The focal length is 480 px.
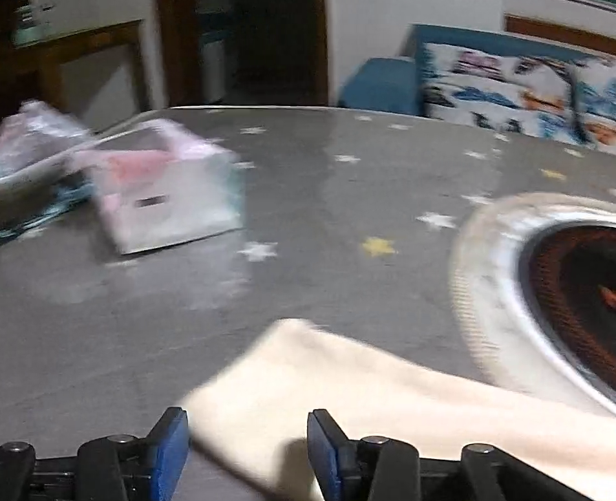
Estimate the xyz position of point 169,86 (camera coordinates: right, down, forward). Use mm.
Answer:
(-688, -858, 2315)

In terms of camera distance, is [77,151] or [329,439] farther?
[77,151]

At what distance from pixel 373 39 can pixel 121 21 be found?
4.131 feet

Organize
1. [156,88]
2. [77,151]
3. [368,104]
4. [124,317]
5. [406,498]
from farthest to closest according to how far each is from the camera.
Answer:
[156,88] > [368,104] > [77,151] > [124,317] > [406,498]

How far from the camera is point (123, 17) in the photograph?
2.144 m

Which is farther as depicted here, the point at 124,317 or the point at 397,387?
the point at 124,317

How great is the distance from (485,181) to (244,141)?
0.248m

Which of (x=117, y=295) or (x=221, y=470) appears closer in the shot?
(x=221, y=470)

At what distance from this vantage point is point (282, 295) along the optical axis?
262 millimetres

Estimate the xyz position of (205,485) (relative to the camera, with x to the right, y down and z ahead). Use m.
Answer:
(-0.036, 0.086, 0.158)

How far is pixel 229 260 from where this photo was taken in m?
0.293

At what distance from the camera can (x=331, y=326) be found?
239mm

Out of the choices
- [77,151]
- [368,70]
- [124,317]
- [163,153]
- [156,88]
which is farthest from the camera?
[156,88]

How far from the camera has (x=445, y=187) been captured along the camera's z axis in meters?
0.398

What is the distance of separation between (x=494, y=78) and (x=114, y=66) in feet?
5.962

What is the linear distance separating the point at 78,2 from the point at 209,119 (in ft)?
7.253

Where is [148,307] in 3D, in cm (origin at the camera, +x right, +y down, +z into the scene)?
(-8.7, 3.0, 25.2)

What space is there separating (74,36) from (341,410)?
205.0 cm

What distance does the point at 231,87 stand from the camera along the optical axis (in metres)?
3.602

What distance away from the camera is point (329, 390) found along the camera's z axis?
19.5 cm

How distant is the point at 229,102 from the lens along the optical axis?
132.65 inches

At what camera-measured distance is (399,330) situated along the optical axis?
23.8 centimetres

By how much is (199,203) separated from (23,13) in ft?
8.411
